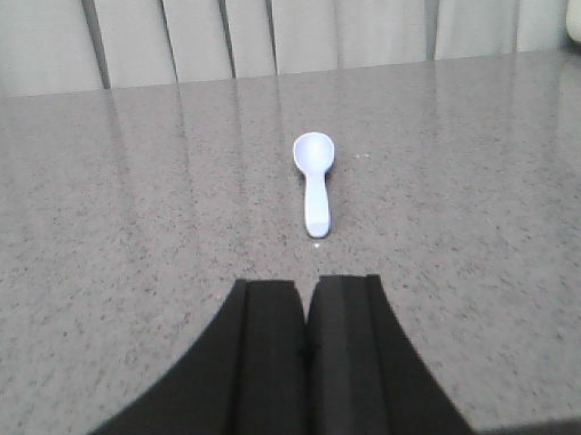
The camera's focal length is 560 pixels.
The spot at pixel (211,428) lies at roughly 2.8 in from the camera.
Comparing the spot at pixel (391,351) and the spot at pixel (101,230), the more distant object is the spot at pixel (101,230).
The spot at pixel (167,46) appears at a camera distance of 30.6 in.
